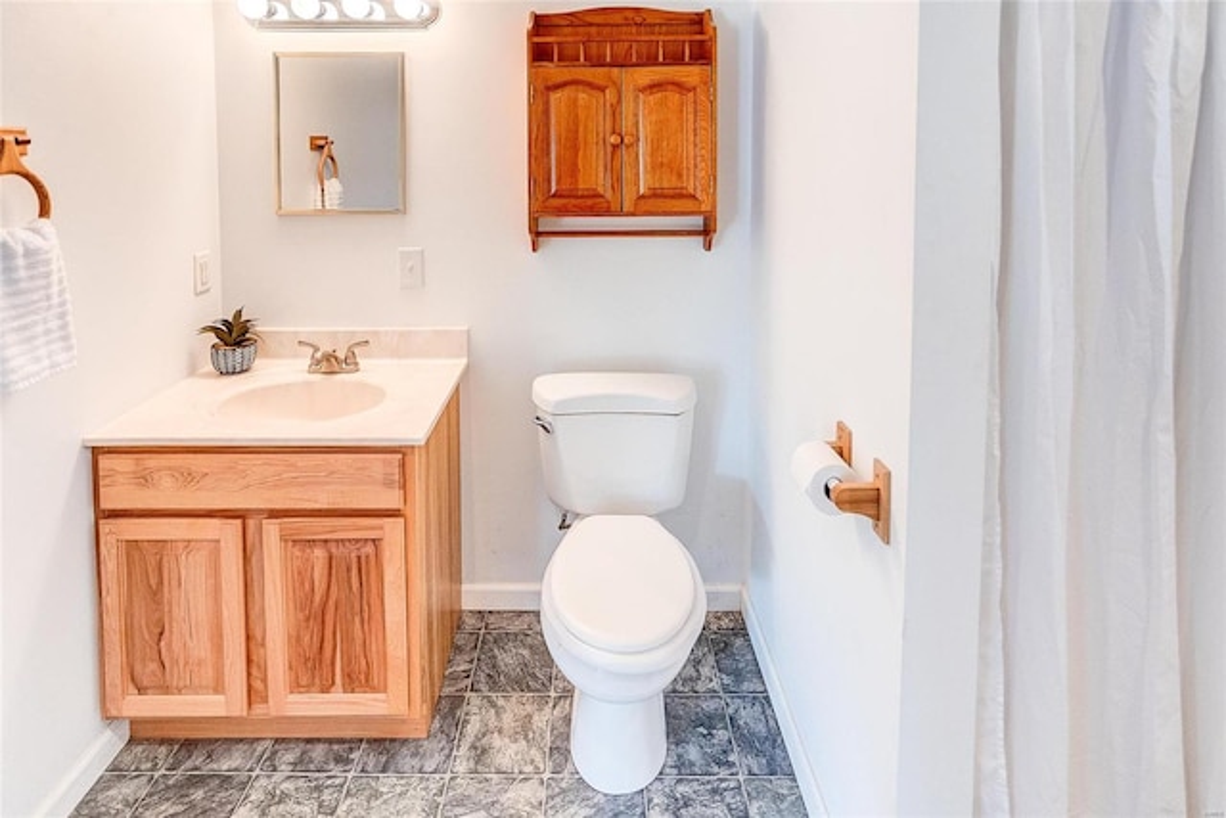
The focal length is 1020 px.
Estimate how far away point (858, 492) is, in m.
1.576
